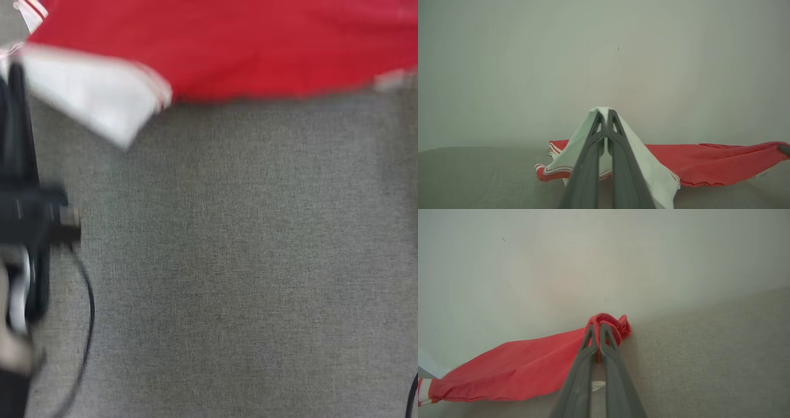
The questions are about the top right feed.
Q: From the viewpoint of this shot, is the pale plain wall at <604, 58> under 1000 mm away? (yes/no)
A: yes
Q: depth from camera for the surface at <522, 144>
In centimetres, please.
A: approx. 44.8 cm
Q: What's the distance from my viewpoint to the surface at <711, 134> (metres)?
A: approx. 0.544 m
